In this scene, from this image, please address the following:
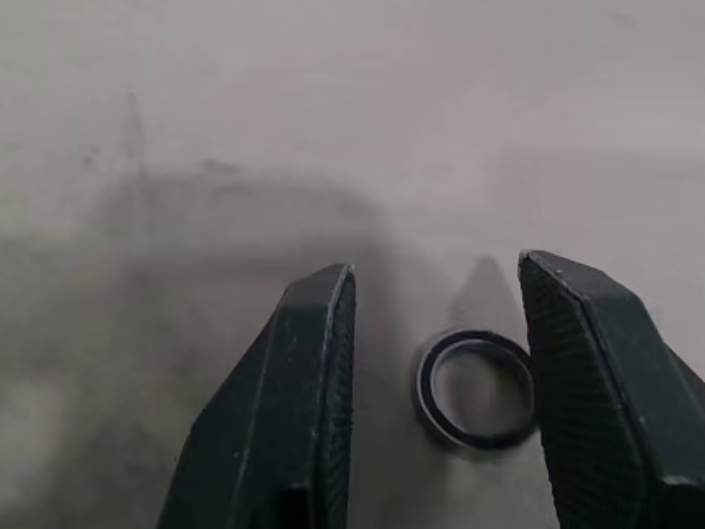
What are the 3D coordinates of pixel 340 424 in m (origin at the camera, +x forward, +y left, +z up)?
(0.074, 0.001, -0.018)

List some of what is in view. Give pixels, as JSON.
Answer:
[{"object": "small dark ring", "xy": [475, 389]}]

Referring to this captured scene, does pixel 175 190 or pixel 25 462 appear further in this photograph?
pixel 175 190

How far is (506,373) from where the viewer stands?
0.348 ft

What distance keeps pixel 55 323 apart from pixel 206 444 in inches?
2.19

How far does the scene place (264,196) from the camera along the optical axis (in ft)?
0.401

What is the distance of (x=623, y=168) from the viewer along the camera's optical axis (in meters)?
0.129

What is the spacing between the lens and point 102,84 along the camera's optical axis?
135 mm

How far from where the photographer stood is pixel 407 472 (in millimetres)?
97

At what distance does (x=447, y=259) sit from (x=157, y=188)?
55 millimetres

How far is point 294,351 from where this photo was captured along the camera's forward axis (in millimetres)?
73

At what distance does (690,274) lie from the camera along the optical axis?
0.117 meters

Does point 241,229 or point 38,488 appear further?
point 241,229

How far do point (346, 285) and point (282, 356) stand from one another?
2.2 centimetres

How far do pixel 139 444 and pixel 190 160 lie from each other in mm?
54

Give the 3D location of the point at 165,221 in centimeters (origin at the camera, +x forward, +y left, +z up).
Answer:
(11.9, 3.4, 0.8)

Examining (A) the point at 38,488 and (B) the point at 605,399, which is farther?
(A) the point at 38,488

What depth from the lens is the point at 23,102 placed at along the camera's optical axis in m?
0.132
